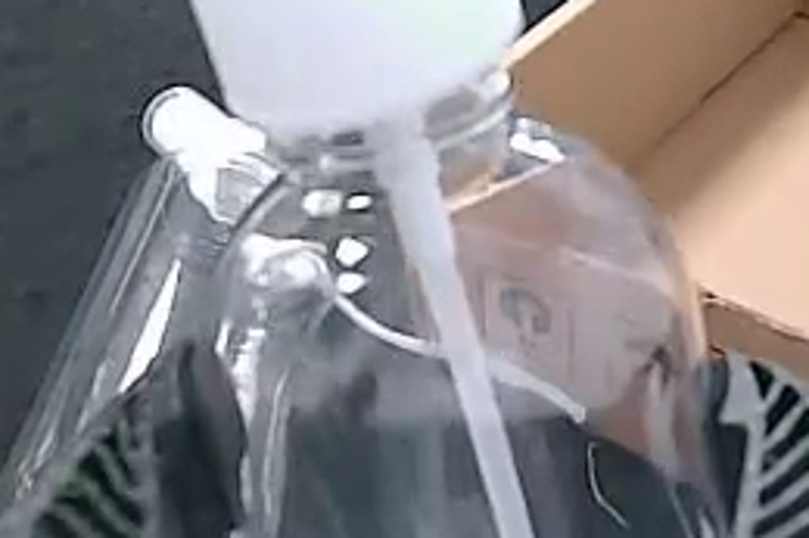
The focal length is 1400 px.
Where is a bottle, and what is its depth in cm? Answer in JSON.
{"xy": [458, 328], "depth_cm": 10.8}
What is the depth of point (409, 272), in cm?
10.7
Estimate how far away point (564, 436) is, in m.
0.112
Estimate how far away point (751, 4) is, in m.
0.365
